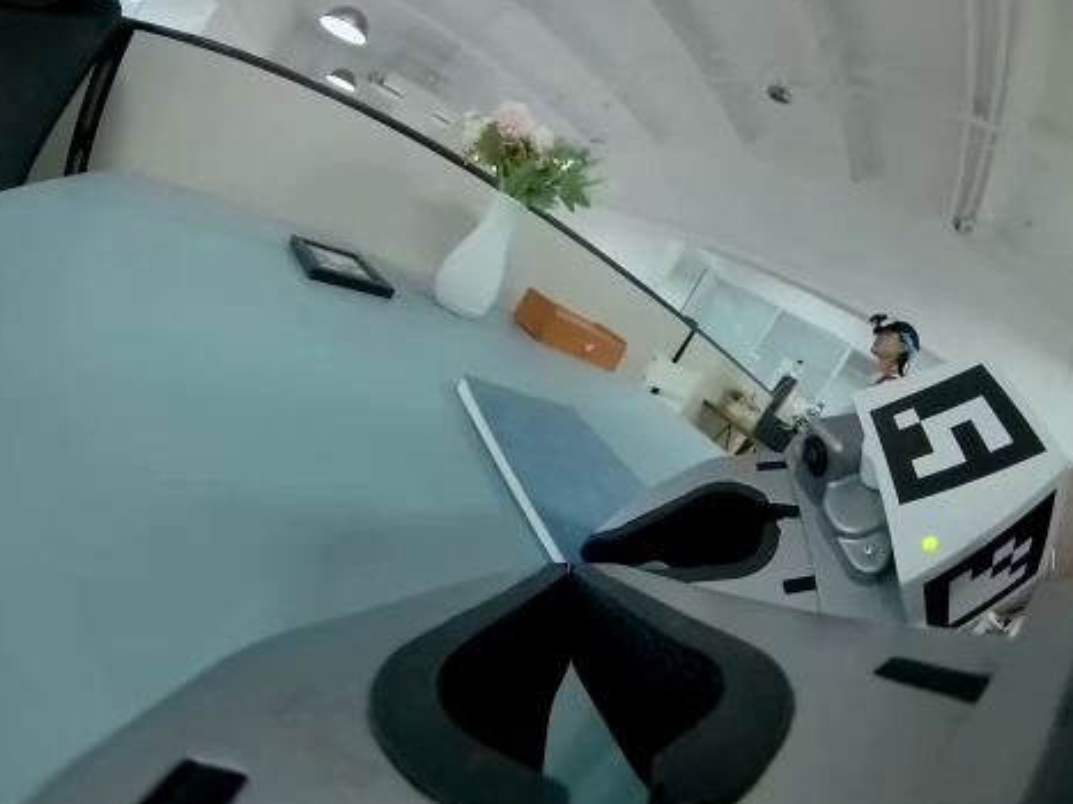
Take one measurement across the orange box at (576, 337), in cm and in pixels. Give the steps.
Physical size ≈ 26.6 cm
Edge pixels: (519, 307), (621, 360)
Size in pixels = √((621 − 519)² + (360 − 307)²) = 115 px
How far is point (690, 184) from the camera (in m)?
3.77
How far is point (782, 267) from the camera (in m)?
3.08
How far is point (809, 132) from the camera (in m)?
2.52
